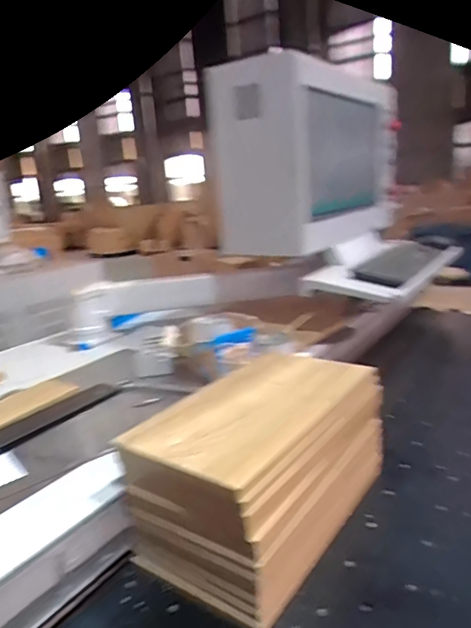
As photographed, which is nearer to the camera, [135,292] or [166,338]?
[166,338]

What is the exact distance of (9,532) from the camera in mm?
548

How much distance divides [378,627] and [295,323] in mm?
752

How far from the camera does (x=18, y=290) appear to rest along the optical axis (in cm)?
219.6

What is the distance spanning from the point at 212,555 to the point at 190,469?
0.347 ft

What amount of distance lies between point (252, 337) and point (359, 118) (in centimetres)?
62.8

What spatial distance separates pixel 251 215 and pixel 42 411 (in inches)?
25.31

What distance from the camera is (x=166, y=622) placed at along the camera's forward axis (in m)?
0.544

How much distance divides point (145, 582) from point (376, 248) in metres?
0.933

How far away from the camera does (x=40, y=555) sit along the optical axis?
0.510 meters

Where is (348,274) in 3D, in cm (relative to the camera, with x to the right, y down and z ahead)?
(23.2, -8.2, 97.5)

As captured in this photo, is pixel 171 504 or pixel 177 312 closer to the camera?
pixel 171 504

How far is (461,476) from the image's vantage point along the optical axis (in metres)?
0.752

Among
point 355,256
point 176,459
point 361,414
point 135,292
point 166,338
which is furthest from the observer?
point 135,292

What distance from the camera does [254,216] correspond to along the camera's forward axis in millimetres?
1151

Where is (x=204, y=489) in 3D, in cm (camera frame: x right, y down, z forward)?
(-3.3, 18.4, 49.6)

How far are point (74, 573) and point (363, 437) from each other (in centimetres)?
43.6

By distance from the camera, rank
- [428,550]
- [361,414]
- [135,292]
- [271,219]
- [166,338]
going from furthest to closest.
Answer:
1. [135,292]
2. [271,219]
3. [166,338]
4. [361,414]
5. [428,550]

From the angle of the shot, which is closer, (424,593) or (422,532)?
(424,593)

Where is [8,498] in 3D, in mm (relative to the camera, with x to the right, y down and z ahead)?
(-295, 241, 619)

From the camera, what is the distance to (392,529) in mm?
656

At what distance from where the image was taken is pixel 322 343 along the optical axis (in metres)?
1.113

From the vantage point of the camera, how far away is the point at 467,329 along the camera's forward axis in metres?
1.480
